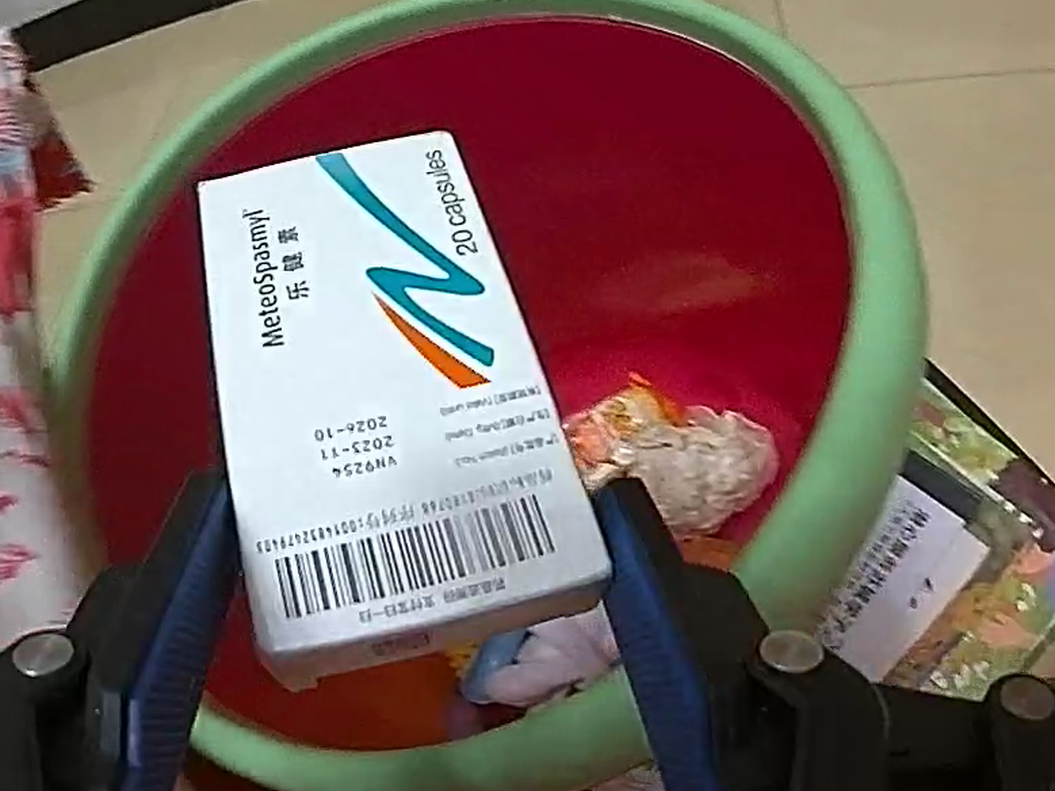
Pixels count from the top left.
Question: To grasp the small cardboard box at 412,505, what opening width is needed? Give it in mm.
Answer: 48 millimetres.

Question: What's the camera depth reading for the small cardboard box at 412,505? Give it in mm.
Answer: 111 millimetres.

